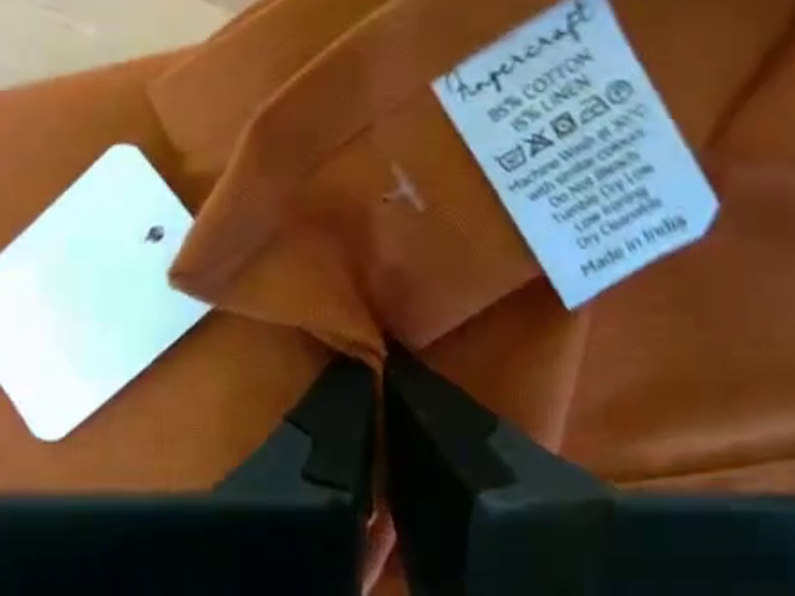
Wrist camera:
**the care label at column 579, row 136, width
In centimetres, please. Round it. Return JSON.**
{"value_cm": 3}

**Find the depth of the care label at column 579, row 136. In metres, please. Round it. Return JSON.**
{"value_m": 0.10}

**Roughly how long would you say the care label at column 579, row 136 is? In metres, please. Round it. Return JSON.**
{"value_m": 0.04}

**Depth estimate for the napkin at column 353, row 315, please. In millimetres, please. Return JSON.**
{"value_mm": 103}

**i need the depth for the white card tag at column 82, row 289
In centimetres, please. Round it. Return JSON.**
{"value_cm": 12}

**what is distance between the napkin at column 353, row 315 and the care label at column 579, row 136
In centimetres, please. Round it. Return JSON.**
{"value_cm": 5}

